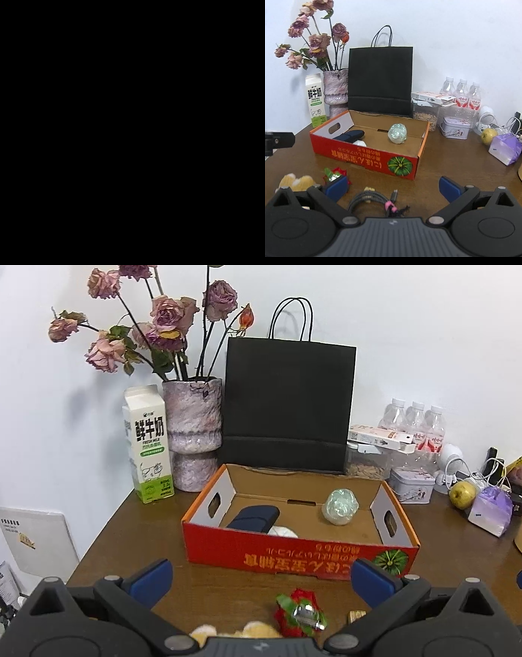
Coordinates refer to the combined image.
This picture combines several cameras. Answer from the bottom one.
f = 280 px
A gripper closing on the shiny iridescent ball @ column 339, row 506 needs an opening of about 58 millimetres.
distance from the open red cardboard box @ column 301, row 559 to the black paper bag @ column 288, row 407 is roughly 307 millimetres
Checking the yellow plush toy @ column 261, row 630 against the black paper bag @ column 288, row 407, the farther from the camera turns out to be the black paper bag.
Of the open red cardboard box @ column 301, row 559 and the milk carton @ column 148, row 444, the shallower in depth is the open red cardboard box.
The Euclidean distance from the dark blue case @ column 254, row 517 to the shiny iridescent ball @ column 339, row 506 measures 155 millimetres.
